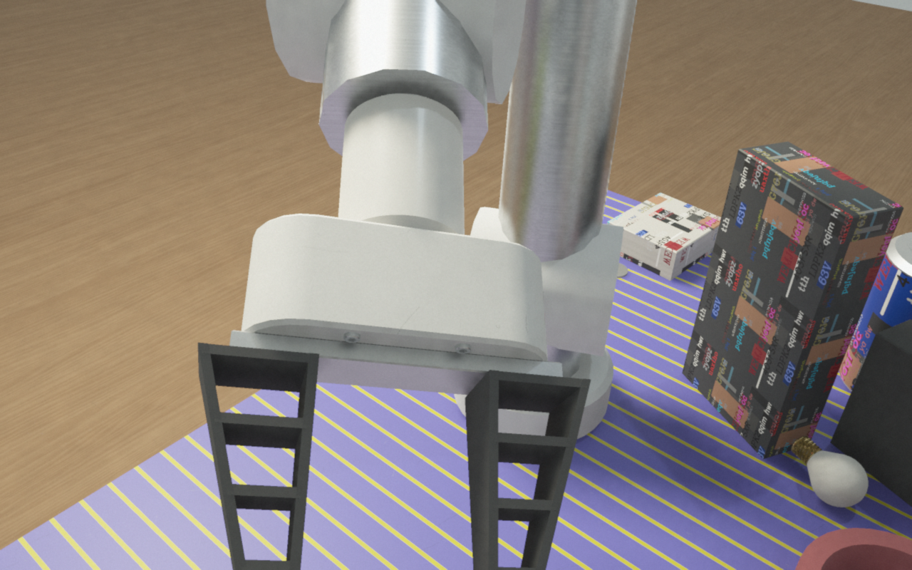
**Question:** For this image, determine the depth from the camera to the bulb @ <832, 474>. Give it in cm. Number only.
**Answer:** 45.3

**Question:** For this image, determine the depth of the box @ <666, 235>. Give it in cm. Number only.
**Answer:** 67.1

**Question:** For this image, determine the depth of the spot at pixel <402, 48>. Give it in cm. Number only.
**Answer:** 26.6

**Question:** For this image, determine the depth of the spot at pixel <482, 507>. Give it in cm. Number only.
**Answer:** 22.9

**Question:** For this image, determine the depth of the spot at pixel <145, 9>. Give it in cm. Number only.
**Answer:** 385.9

